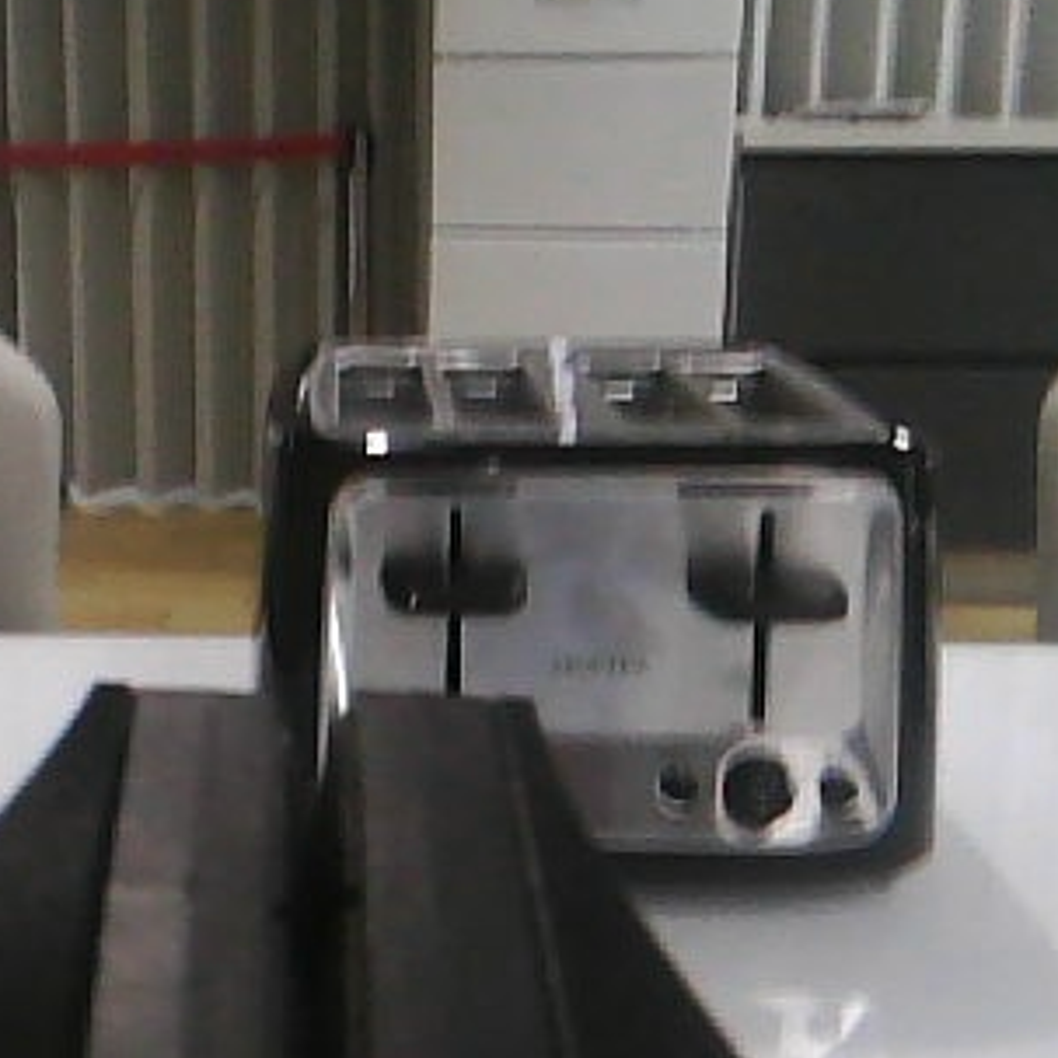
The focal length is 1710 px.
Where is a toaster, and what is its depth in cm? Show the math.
Location: (665, 539)
Opposite edges: (263, 590), (934, 609)
Size in the image = sqrt((934 - 263)^2 + (609 - 590)^2) = 671 px
Actual size: about 24.9 cm
Depth = focal length * actual size / size in the image = 1710 * 24.9 / 671 = 63.5 cm
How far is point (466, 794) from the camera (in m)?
0.104
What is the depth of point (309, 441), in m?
0.646
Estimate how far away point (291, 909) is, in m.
0.094
